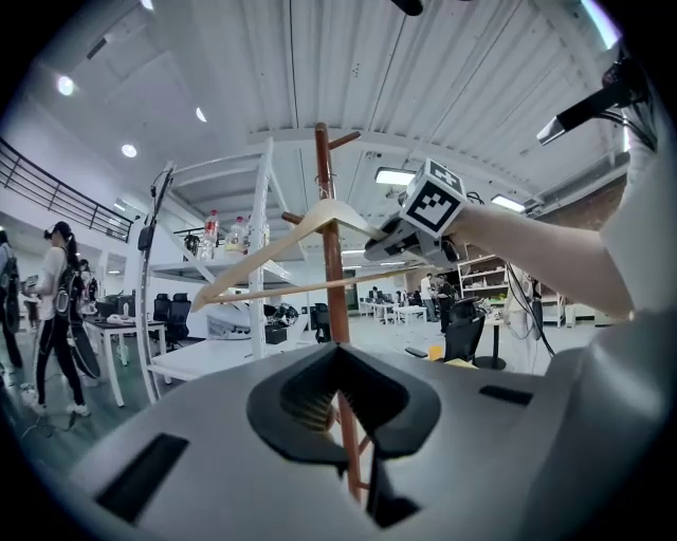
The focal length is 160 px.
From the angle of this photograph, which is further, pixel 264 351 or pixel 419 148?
pixel 419 148

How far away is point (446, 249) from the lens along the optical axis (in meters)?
0.242

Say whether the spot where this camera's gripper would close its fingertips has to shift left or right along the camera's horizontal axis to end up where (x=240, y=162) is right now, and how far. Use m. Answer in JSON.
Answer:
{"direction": "left", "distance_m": 0.427}

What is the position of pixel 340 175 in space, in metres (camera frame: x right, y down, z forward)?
(0.026, -1.303, 2.056)

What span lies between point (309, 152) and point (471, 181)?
2.649 meters

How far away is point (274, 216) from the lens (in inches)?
39.03

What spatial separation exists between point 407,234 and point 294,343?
902mm

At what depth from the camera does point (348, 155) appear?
5.583 feet

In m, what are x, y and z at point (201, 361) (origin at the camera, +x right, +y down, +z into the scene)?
(-0.632, 0.432, 0.544)

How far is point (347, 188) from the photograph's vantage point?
2.355 metres

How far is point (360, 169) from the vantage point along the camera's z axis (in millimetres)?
1951

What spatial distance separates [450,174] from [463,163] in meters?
2.418

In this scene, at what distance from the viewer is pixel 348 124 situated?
1278 millimetres

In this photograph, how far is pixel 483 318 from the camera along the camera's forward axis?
3.461ft

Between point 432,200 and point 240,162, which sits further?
point 240,162

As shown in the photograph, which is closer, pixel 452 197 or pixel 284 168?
pixel 452 197

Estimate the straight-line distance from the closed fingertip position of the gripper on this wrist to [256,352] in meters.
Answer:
0.432

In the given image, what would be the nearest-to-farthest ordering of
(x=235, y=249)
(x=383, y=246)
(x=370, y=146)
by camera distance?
(x=383, y=246) → (x=235, y=249) → (x=370, y=146)

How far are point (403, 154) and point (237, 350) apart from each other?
2.278 m

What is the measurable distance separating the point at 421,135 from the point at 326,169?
1990mm

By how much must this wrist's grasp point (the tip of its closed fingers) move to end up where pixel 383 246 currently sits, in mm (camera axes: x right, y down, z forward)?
(72, -92, 165)

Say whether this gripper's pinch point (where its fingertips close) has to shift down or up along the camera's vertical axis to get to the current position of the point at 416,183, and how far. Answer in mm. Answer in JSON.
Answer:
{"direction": "up", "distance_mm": 168}

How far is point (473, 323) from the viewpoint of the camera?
3.305 feet

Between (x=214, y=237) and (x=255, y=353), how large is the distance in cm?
47.3

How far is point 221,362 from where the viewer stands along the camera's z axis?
22.51 inches

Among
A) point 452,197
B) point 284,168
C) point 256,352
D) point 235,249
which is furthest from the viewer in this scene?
point 284,168

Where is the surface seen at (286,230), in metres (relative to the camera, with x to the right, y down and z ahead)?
(-0.425, -0.311, 1.254)
